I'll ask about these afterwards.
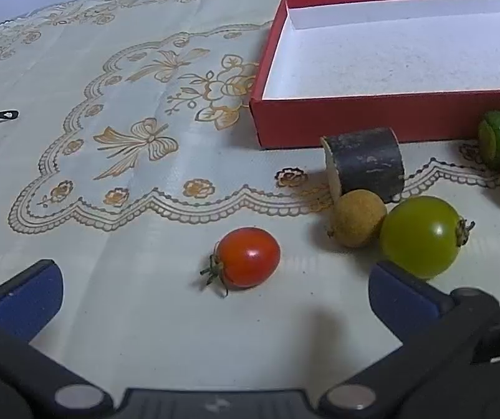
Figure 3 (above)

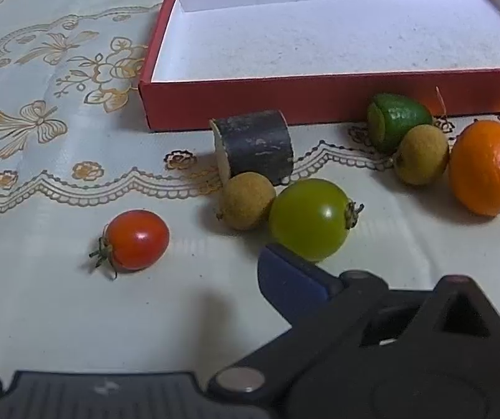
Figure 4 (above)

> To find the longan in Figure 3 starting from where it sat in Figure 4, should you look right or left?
Right.
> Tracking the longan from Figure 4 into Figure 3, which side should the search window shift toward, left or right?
Right.
